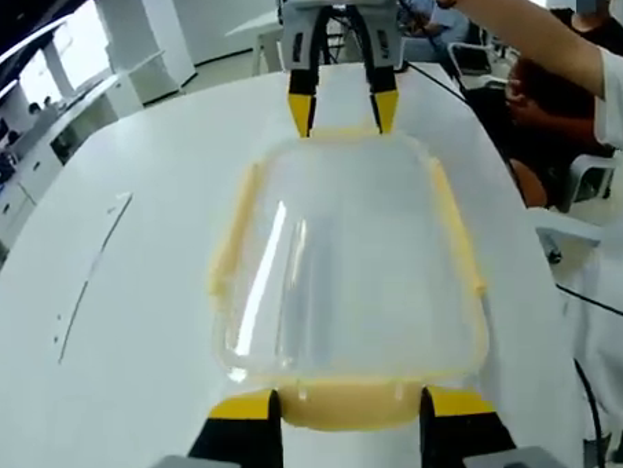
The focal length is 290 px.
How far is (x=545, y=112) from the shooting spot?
57.2cm

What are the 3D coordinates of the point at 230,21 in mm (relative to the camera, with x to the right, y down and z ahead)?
(-1317, -3196, 3380)

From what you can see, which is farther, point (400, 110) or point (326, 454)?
point (400, 110)

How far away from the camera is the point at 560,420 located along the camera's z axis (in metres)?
0.123

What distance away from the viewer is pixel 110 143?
66.2 centimetres

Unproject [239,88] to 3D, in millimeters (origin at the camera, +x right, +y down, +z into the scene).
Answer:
(-183, -356, 637)

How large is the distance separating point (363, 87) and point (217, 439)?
573 mm

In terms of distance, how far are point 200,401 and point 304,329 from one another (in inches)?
4.38

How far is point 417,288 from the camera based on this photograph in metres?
0.229

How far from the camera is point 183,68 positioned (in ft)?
11.021

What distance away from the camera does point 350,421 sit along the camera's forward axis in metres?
0.102

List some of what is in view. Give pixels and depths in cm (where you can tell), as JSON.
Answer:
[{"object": "yellow end latch", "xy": [348, 399], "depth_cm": 10.5}, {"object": "clear storage box", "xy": [345, 258]}, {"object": "white table", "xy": [103, 381]}]

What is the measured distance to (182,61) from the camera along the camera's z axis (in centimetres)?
331.1

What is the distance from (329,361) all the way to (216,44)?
4.839 meters

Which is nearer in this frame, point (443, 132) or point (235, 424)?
point (235, 424)

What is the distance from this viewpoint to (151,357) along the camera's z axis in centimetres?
23.3

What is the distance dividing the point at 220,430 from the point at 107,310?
303 millimetres

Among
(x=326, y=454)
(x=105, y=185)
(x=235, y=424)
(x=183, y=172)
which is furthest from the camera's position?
(x=105, y=185)
